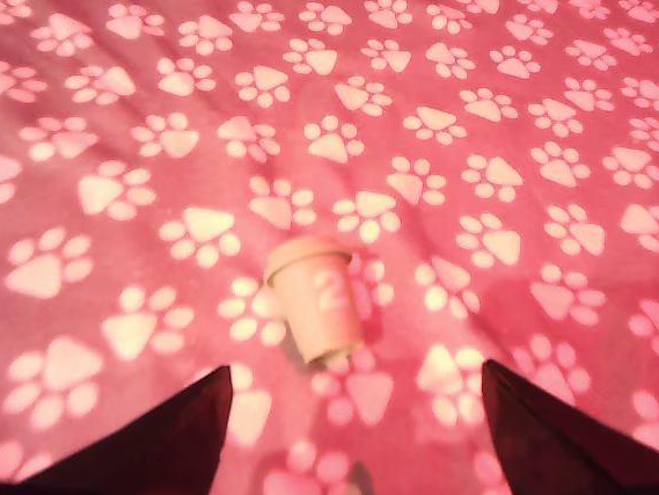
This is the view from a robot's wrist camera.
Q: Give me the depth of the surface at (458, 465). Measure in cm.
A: 18.9
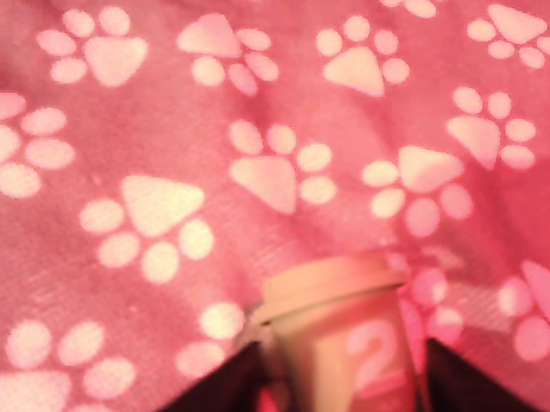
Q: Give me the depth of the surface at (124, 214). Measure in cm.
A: 14.8
